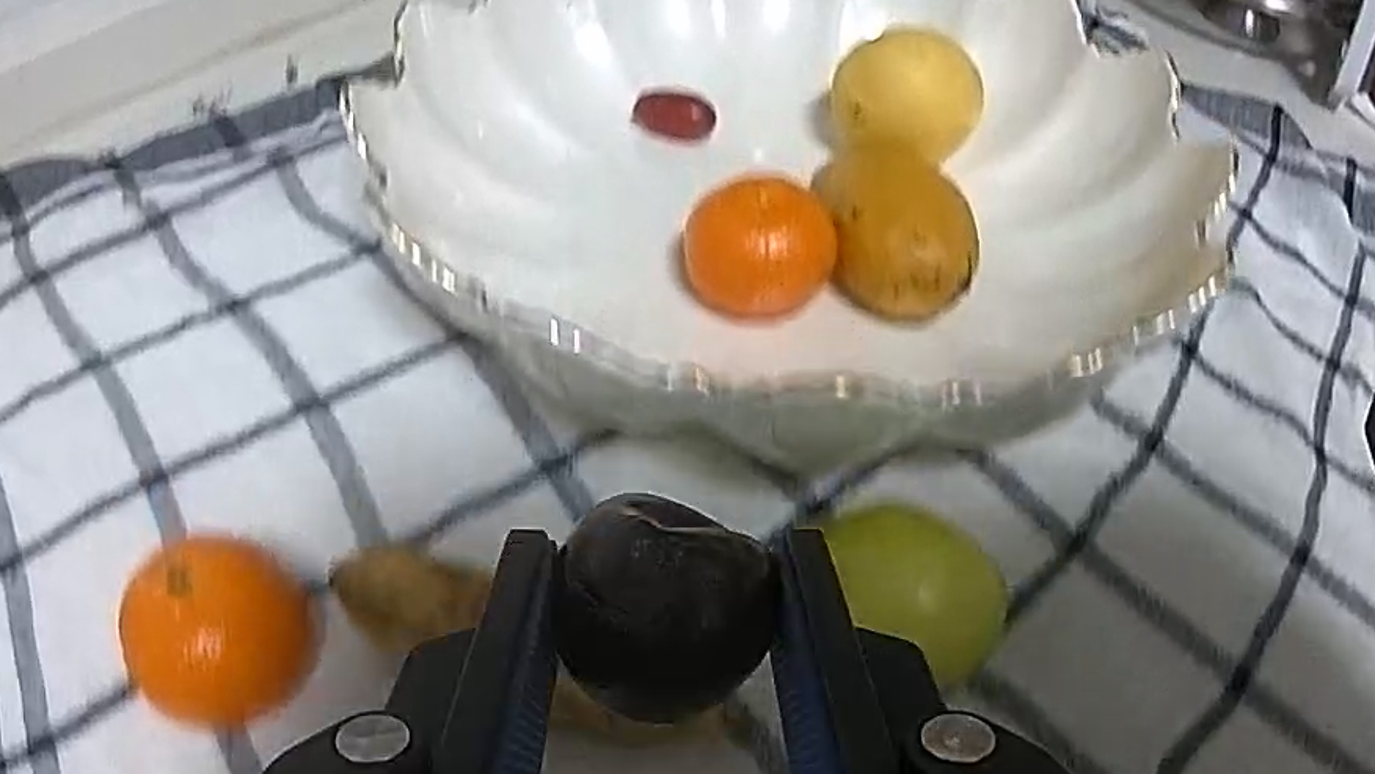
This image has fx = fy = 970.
Seen from the camera, the green round fruit at pixel (912,575) lies at a depth of 19 centimeters.
In reality, the dark round fruit at pixel (669,603) is 3 centimeters wide.
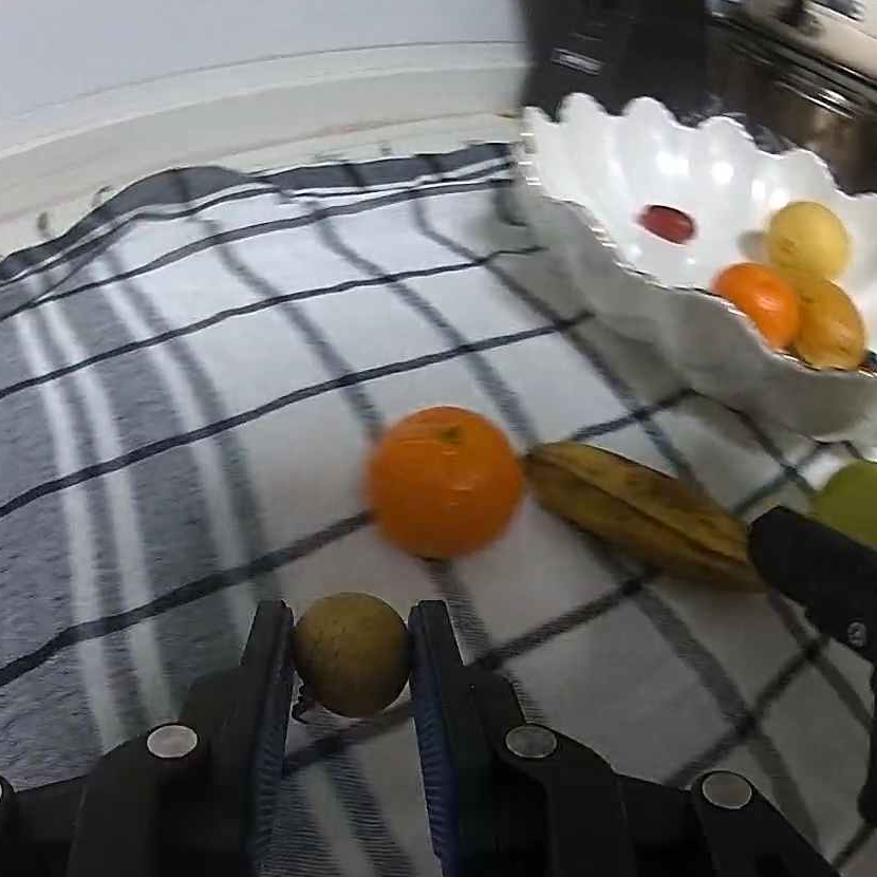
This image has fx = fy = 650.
Seen from the camera, the scalloped white bowl lies at a depth of 34 centimeters.
In reality, the orange at pixel (442,473) is 5 centimeters wide.
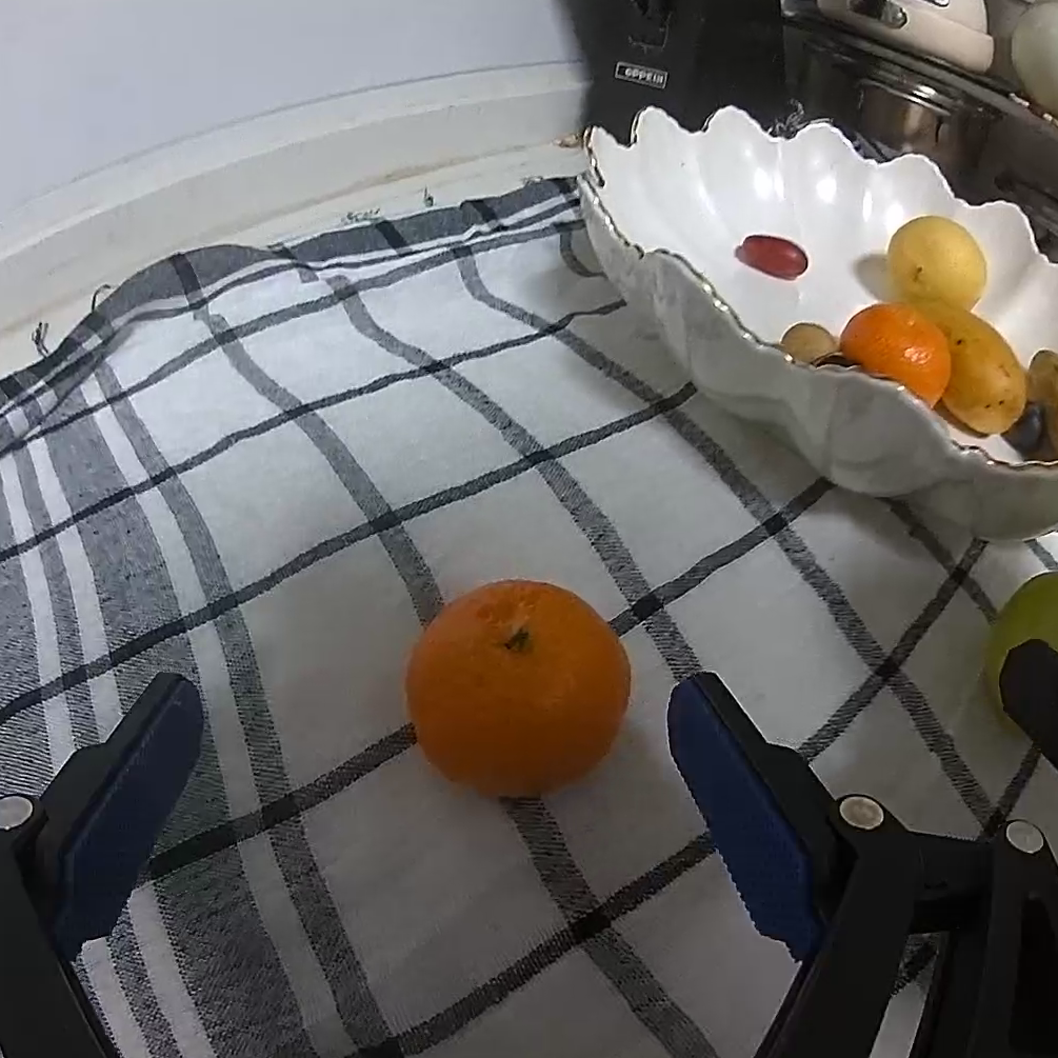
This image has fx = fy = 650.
Seen from the camera, the orange at pixel (515,679) lies at a depth of 12 centimeters.
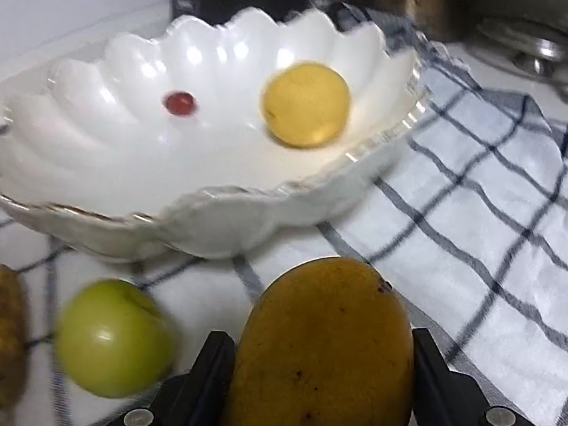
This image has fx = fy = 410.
Seen from the camera, the lemon at pixel (305,102) lies at a depth of 24 centimeters.
